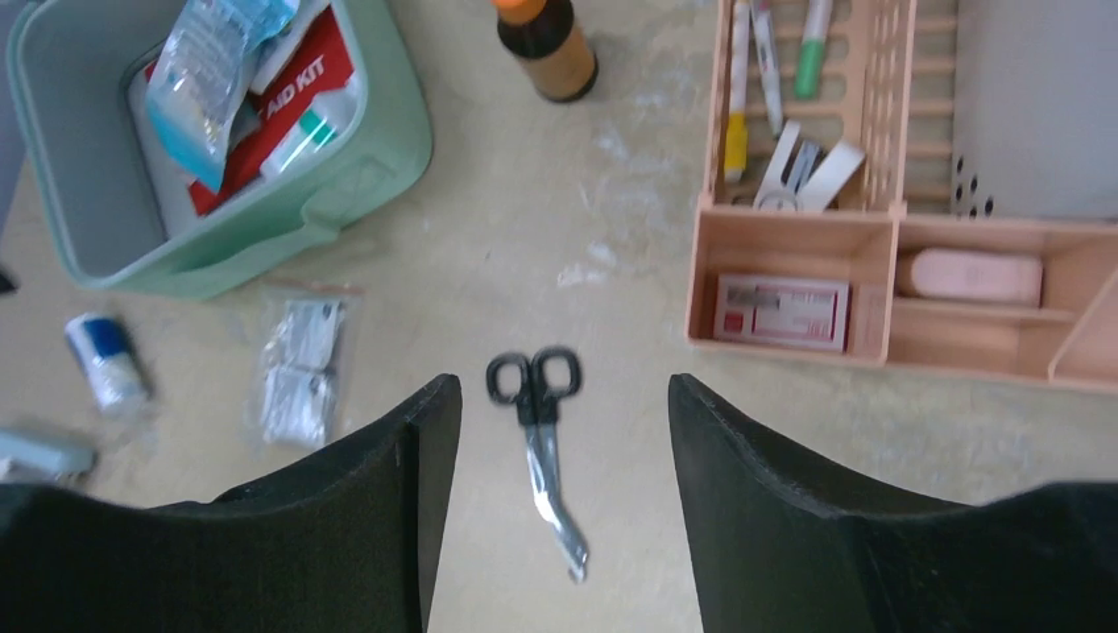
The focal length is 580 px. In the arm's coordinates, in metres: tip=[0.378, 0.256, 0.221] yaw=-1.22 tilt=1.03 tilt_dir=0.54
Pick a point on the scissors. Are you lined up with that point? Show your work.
Scissors: pixel (537, 396)
Where the gripper would land if lowered vertically: (666, 386)
Offset right in the picture ≈ -0.081 m
Offset up in the picture ≈ -0.006 m
Picture right, in the arm's axes = (cos(yaw), sin(yaw)) = (cos(-1.22), sin(-1.22)) = (0.344, -0.939)
Picture up, in the arm's axes = (-sin(yaw), cos(yaw)) = (0.939, 0.344)
Move = offset right × picture right + offset up × picture up = -0.081 × (0.344, -0.939) + (-0.006) × (0.939, 0.344) = (-0.033, 0.074) m
Goal = tip + move = (0.378, 0.256) + (-0.033, 0.074) = (0.345, 0.330) m
Length of the move = √((-0.033)² + 0.074²) = 0.081 m
Lined up (within 0.02 m)? 0.081 ≥ 0.02, so no
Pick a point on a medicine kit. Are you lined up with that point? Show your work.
Medicine kit: pixel (926, 240)
Where the gripper would land if lowered vertically: (666, 386)
Offset right in the picture ≈ 0.128 m
Offset up in the picture ≈ 0.066 m
Picture right, in the arm's axes = (cos(yaw), sin(yaw)) = (cos(-1.22), sin(-1.22)) = (0.344, -0.939)
Picture up, in the arm's axes = (-sin(yaw), cos(yaw)) = (0.939, 0.344)
Move = offset right × picture right + offset up × picture up = 0.128 × (0.344, -0.939) + 0.066 × (0.939, 0.344) = (0.106, -0.097) m
Goal = tip + move = (0.378, 0.256) + (0.106, -0.097) = (0.484, 0.159) m
Length of the move = √(0.106² + (-0.097)²) = 0.144 m
Lined up (within 0.02 m)? 0.144 ≥ 0.02, so no
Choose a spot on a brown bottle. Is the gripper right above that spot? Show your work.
Brown bottle: pixel (537, 25)
Where the gripper would land if lowered vertically: (666, 386)
Offset right in the picture ≈ -0.054 m
Offset up in the picture ≈ 0.189 m
Picture right, in the arm's axes = (cos(yaw), sin(yaw)) = (cos(-1.22), sin(-1.22)) = (0.344, -0.939)
Picture up, in the arm's axes = (-sin(yaw), cos(yaw)) = (0.939, 0.344)
Move = offset right × picture right + offset up × picture up = -0.054 × (0.344, -0.939) + 0.189 × (0.939, 0.344) = (0.159, 0.116) m
Goal = tip + move = (0.378, 0.256) + (0.159, 0.116) = (0.537, 0.372) m
Length of the move = √(0.159² + 0.116²) = 0.197 m
Lined up (within 0.02 m)? 0.197 ≥ 0.02, so no
